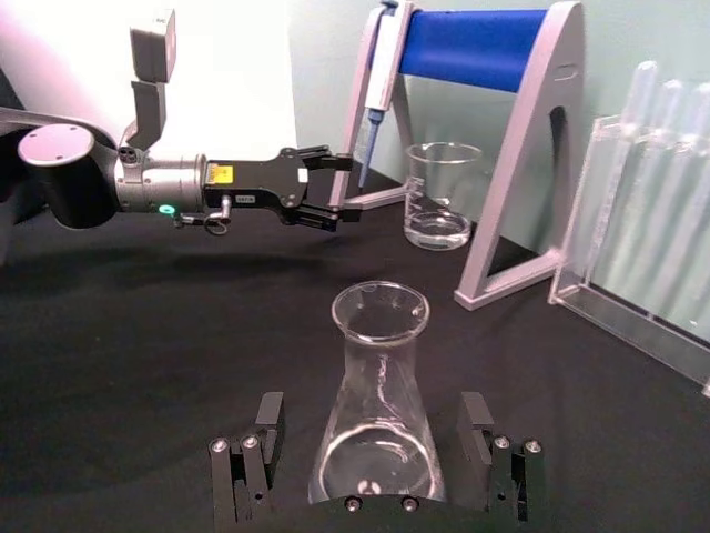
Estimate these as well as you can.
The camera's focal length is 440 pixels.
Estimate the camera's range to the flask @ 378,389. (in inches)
About 8 inches.
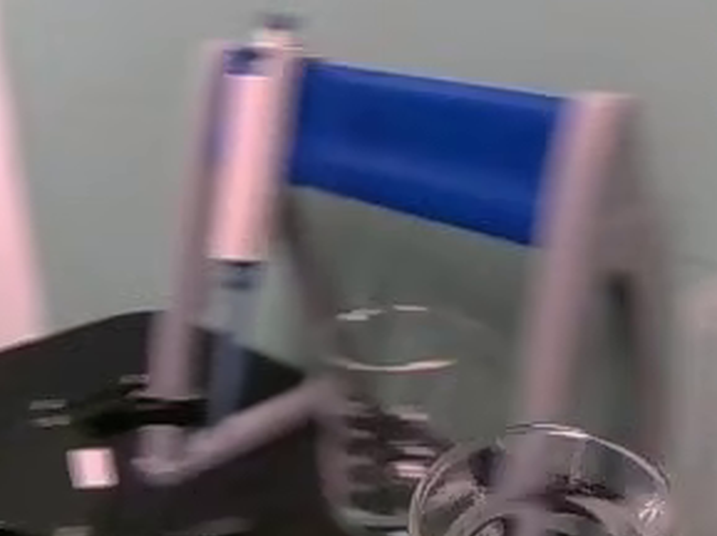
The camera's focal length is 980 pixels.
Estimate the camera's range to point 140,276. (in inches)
About 38 inches.
